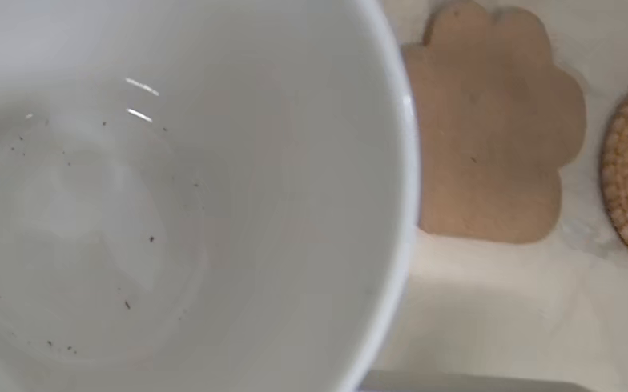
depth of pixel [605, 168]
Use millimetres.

About 378 millimetres

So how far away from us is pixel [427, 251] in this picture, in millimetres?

About 324 millimetres

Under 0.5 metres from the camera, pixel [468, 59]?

Yes

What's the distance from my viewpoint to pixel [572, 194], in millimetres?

About 371 millimetres

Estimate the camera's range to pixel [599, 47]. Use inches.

About 15.5 inches

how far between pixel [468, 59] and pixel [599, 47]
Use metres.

About 0.091 metres

